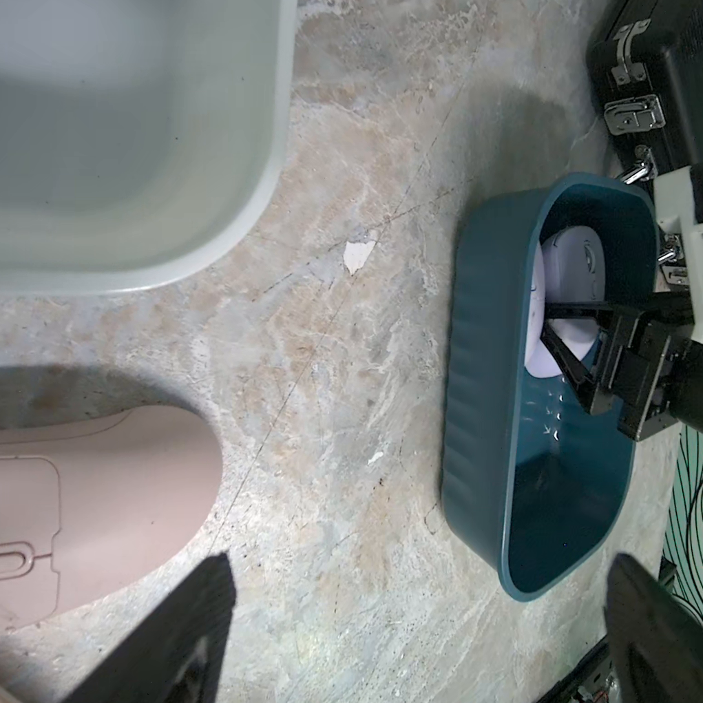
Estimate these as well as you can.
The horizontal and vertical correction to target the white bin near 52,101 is 0.121 m left and 0.076 m up.
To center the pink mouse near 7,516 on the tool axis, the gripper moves 0.121 m left and 0.025 m down.
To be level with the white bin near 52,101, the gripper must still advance 0.103 m.
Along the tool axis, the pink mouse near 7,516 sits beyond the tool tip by 0.034 m.
